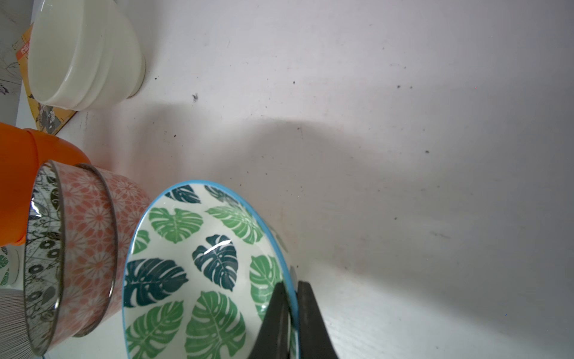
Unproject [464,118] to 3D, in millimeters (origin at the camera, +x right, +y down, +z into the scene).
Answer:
(89, -28, 102)

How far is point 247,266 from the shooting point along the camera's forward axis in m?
0.141

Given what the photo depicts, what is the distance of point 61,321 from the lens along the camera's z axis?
11.0 cm

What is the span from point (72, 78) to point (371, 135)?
0.236 metres

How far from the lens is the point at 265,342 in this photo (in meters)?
0.061

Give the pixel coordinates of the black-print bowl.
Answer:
(44, 249)

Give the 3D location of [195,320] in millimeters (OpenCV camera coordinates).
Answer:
(-63, 89, 135)

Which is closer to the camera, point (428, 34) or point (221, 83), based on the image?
point (428, 34)

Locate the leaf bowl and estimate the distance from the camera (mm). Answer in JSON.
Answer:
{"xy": [199, 264], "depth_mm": 144}

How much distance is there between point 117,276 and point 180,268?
3.6 cm

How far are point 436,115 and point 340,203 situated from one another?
68 mm

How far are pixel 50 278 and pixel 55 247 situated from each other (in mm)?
14

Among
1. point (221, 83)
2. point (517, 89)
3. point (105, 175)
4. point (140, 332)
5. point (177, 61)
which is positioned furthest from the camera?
point (177, 61)

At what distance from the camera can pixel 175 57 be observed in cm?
20.1

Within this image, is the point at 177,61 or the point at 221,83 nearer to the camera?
the point at 221,83

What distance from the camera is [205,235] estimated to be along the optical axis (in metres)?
0.142

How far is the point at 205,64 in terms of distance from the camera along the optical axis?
182 mm

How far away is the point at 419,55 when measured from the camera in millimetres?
112

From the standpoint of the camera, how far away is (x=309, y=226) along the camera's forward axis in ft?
0.433
